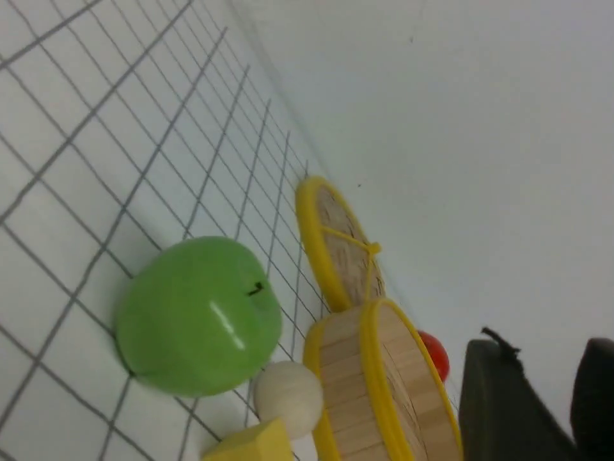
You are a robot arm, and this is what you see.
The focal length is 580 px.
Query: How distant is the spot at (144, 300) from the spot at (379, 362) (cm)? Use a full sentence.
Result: A string stretched from the spot at (379, 362) to the spot at (144, 300) would measure 23.3 cm.
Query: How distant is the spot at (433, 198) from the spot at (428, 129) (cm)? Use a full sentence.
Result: A string stretched from the spot at (428, 129) to the spot at (433, 198) would measure 10.6 cm.
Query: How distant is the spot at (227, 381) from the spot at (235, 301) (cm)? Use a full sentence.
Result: A string stretched from the spot at (235, 301) to the spot at (227, 381) would measure 3.9 cm.
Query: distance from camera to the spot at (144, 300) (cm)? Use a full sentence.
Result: From where the picture was taken, the spot at (144, 300) is about 26.7 cm away.
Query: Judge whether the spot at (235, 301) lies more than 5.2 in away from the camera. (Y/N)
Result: Y
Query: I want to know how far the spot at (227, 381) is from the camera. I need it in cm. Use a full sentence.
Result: From the viewpoint of this photo, the spot at (227, 381) is 27.7 cm away.
